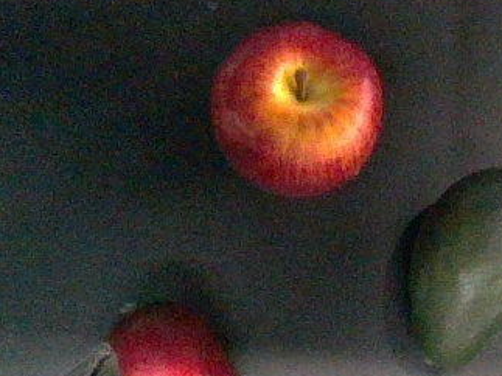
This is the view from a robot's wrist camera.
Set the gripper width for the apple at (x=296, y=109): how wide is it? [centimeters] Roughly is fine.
8 cm
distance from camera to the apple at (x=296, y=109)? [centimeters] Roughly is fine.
28 cm
